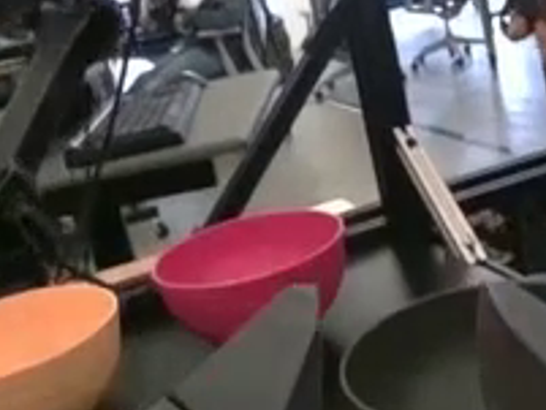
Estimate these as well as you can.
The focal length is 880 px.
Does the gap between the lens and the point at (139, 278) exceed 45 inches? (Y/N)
N
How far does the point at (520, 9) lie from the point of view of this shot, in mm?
approximately 546 millimeters
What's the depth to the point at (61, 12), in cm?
approximately 86 centimeters
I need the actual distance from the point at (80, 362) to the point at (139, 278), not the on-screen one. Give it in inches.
approximately 11 inches
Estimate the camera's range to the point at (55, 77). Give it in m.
approximately 0.82 meters
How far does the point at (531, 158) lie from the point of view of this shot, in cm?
approximately 92 centimeters
